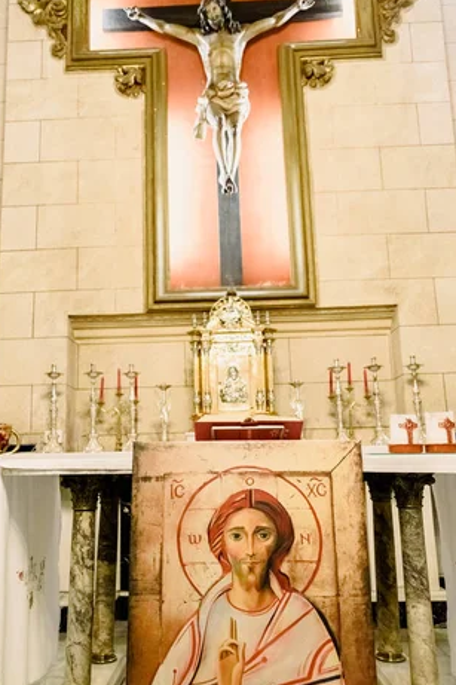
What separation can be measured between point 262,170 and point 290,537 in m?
3.57

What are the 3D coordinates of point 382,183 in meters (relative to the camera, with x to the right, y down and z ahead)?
(1.20, -1.24, 4.91)

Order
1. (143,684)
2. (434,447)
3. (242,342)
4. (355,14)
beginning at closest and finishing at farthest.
1. (143,684)
2. (434,447)
3. (242,342)
4. (355,14)

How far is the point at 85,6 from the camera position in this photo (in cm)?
528

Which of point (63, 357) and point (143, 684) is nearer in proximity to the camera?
point (143, 684)

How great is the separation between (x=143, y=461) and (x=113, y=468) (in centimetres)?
21

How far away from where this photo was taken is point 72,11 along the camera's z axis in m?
5.24

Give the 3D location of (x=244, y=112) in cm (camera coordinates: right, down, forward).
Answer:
(13, -180, 489)

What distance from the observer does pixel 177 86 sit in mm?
5181

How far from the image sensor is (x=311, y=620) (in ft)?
6.55

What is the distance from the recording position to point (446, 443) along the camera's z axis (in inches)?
94.0

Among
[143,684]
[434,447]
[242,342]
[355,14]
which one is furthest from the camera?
[355,14]

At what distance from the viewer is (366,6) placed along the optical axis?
5.24 metres

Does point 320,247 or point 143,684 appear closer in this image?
point 143,684

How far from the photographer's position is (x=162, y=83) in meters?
5.13

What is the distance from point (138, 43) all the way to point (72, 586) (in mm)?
4512

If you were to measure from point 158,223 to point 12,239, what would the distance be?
1.14 meters

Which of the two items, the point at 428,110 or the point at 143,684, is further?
the point at 428,110

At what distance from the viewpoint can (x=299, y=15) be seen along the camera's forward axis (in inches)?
206

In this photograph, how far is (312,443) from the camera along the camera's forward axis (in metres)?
2.13

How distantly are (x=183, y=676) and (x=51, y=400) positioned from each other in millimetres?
2726

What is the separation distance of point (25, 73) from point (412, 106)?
3173 millimetres

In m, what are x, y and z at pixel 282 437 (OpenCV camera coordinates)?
(0.21, 0.37, 2.41)
